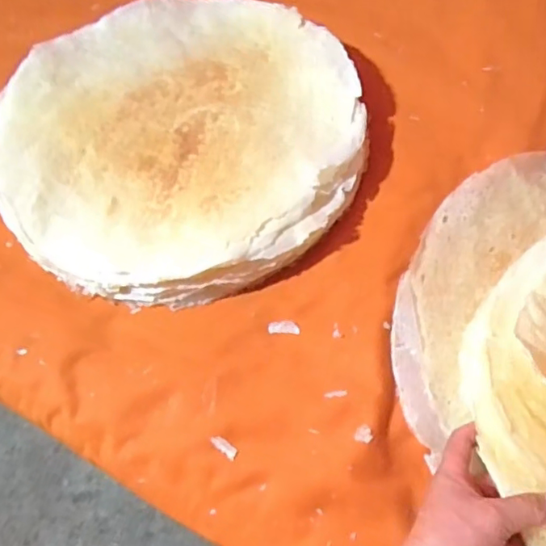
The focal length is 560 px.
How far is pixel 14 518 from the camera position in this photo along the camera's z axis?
4.226 feet

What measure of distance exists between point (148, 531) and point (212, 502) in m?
0.903

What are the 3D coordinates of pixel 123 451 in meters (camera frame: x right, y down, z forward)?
(-0.127, 0.152, 0.474)

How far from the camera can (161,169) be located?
22.15 inches

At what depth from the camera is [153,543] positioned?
122.9cm

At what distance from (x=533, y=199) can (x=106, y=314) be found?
1.420ft

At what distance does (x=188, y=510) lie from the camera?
455 mm

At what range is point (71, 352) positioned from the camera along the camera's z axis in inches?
19.58

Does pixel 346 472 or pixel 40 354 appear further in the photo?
pixel 40 354

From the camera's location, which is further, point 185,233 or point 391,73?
point 391,73

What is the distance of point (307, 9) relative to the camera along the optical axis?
0.699 meters

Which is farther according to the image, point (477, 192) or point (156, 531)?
point (156, 531)

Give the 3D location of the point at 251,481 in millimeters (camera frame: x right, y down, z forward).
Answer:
(-17, 169, 451)

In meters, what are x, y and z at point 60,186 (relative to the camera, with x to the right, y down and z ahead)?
(-0.209, -0.084, 0.549)

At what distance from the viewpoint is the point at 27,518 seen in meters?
1.287

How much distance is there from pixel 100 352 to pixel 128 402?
55 mm

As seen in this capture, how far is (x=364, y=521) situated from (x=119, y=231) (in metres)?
0.330

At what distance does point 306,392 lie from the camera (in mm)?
480

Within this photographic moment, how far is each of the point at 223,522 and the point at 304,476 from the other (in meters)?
0.075

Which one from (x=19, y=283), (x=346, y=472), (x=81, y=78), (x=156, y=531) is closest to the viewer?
(x=346, y=472)

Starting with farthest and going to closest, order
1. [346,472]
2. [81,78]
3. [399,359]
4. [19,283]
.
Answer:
[81,78]
[19,283]
[399,359]
[346,472]

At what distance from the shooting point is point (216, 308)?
1.742ft

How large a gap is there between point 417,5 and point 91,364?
0.566 m
